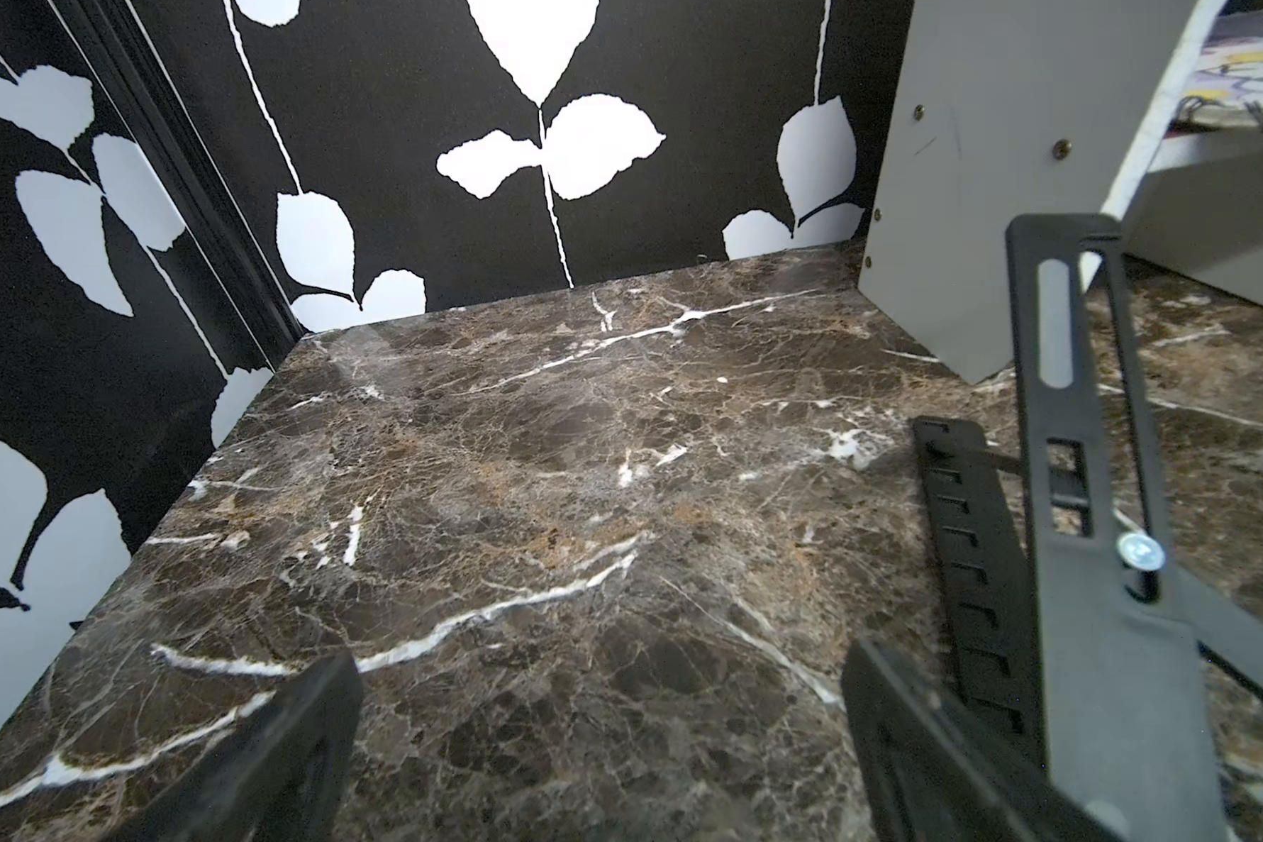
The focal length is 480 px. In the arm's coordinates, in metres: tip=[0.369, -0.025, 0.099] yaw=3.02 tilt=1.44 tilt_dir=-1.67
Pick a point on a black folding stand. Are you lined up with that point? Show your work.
Black folding stand: at (1067, 507)
Going straight down, the gripper lands at: (631, 833)
Gap right in the picture: about 0.130 m
Gap up in the picture: about 0.043 m
Picture right, in the arm's axes = (cos(yaw), sin(yaw)) = (cos(3.02), sin(3.02)) = (-0.993, 0.121)
Picture up, in the arm's axes = (-sin(yaw), cos(yaw)) = (-0.121, -0.993)
Move = gap right * picture right + gap up * picture up = 0.130 * (-0.993, 0.121) + 0.043 * (-0.121, -0.993) = (-0.134, -0.027) m
Target = tip + move = (0.369, -0.025) + (-0.134, -0.027) = (0.235, -0.052) m
Length of the move = sqrt((-0.134)^2 + (-0.027)^2) = 0.137 m
Lined up (within 0.02 m)? 0.137 >= 0.02, so no
